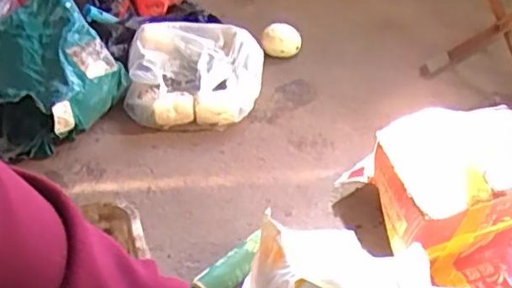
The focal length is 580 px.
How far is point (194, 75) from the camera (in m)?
1.333
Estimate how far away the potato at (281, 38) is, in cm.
155.0
